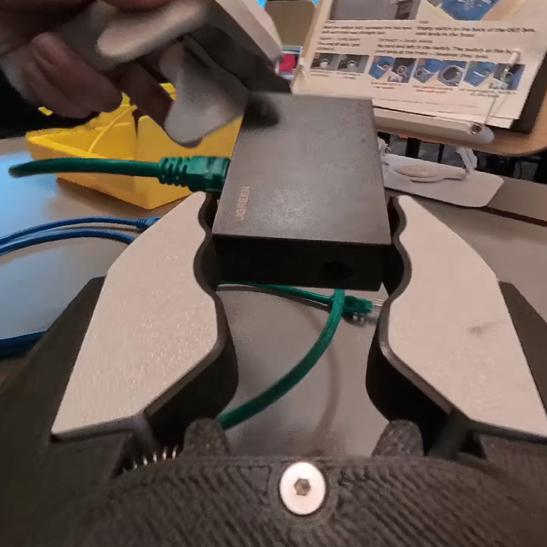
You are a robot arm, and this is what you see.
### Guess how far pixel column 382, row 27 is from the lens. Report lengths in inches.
Somewhere near 16.7 inches.

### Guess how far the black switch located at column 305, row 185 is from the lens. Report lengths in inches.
Somewhere near 4.7 inches.

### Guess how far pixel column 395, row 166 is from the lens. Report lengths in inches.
Somewhere near 21.5 inches.

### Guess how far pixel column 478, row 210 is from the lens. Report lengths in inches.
Somewhere near 17.4 inches.

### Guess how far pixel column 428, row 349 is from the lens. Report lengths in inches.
Somewhere near 2.9 inches.

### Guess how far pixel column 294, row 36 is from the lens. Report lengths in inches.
Somewhere near 72.8 inches.

